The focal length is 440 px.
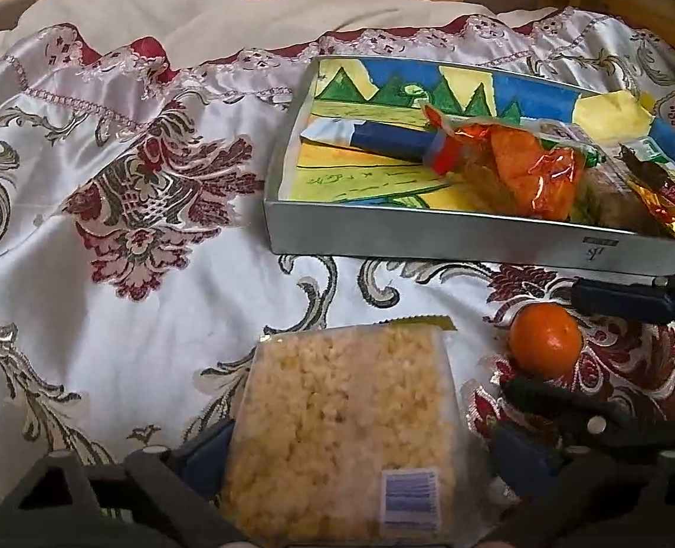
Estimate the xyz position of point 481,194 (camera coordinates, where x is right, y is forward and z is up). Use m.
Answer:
(0.091, 0.267, 0.052)

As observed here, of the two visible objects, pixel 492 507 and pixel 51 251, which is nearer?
pixel 492 507

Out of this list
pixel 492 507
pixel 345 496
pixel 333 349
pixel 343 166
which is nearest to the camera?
pixel 345 496

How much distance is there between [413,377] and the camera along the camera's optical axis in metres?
0.15

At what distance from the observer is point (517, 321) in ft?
0.59

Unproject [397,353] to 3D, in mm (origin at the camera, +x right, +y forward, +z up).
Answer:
(22, 160, -29)

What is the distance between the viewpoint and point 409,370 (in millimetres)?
151

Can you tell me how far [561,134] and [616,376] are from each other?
20.3 centimetres

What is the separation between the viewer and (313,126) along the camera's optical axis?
0.33 metres

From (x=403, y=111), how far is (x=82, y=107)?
28.1 cm

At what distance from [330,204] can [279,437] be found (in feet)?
0.41

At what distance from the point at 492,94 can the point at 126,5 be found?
1.305ft

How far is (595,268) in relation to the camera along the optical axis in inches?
9.04

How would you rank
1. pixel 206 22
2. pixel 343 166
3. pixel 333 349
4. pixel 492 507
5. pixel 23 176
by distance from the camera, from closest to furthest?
pixel 492 507 < pixel 333 349 < pixel 23 176 < pixel 343 166 < pixel 206 22

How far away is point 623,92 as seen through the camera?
0.37m

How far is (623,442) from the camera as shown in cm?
11.5

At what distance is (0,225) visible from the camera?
18.4 cm

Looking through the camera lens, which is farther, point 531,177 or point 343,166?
point 343,166

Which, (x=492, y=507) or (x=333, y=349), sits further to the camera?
(x=333, y=349)

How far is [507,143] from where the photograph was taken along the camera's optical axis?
0.785 feet

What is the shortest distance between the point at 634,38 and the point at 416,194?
1.455ft

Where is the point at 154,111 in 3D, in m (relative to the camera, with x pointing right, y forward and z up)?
(-0.162, 0.345, 0.146)

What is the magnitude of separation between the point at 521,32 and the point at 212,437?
1.993 feet
